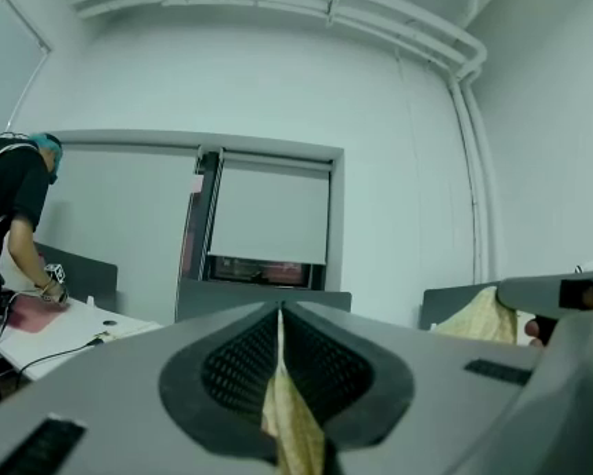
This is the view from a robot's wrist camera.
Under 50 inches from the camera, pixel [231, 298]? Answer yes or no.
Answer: Yes
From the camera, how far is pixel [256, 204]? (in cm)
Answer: 118.8 centimetres
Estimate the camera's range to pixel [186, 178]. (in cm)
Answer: 107.2 centimetres
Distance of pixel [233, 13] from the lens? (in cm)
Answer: 101.5 centimetres
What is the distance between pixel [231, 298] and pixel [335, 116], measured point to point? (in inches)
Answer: 45.0 inches
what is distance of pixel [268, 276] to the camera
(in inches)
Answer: 47.9 inches
